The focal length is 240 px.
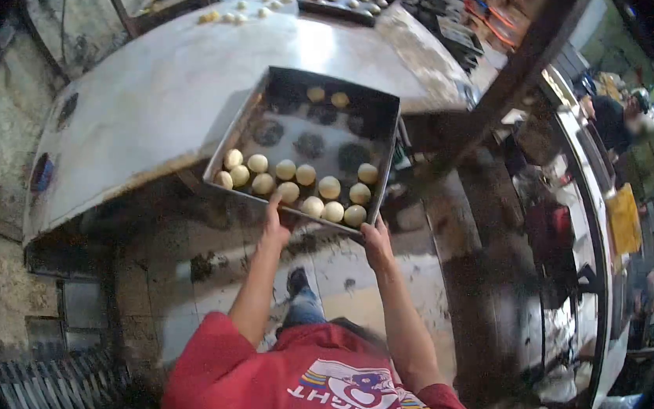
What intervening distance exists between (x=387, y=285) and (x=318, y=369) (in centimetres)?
22.2

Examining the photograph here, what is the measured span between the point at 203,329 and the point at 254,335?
0.504ft

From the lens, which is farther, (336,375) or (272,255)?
(272,255)

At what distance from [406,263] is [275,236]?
116.5 cm

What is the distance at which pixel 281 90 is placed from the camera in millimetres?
662

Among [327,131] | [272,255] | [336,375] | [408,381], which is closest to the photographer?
[336,375]

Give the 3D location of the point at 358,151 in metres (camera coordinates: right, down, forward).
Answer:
(0.087, -0.144, 0.639)

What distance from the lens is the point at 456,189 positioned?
146.0 cm

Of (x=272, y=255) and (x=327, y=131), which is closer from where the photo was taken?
(x=272, y=255)

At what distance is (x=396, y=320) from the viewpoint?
40.1 cm

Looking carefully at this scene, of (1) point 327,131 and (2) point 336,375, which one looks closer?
(2) point 336,375

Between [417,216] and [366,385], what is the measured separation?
138.4 cm

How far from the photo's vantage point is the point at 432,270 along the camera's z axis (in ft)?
4.66

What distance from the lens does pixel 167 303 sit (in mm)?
1301

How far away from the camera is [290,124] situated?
66.1cm

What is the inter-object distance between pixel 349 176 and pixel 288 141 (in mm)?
195

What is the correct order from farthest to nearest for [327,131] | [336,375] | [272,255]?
[327,131] → [272,255] → [336,375]

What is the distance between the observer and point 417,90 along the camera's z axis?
0.73m

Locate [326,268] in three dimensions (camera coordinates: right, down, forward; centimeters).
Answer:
(-0.2, 38.5, 142.2)

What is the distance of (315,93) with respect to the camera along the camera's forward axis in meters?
0.66

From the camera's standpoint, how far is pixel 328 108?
0.66 meters

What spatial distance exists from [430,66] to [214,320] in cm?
104.3

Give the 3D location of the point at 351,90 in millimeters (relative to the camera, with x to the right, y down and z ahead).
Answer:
(74, -332, 645)
